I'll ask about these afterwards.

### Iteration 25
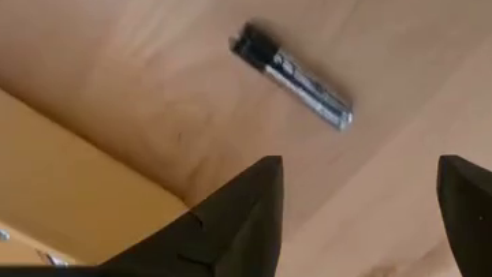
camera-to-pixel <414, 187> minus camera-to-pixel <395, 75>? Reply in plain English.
0.9 inches behind.
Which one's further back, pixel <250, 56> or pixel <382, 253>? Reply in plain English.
Farther: pixel <382, 253>
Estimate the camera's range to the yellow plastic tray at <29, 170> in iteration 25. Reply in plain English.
About 5.8 inches from the camera.
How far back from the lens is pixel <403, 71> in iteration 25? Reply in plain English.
That's 5.4 inches.

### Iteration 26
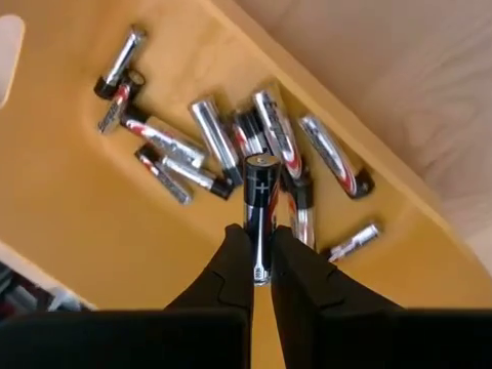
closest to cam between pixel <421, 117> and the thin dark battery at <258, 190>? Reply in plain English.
I'd say the thin dark battery at <258, 190>.
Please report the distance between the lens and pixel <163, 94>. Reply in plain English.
Estimated at 6.9 inches.
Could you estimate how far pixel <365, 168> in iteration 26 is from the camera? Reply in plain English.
I'd estimate 6.7 inches.
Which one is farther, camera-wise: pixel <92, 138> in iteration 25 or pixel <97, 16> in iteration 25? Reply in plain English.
Pixel <92, 138> in iteration 25 is the farther one.
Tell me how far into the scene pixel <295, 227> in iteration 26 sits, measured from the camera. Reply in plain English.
I'd estimate 7.4 inches.
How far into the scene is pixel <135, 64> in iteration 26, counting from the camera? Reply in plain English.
About 6.7 inches from the camera.
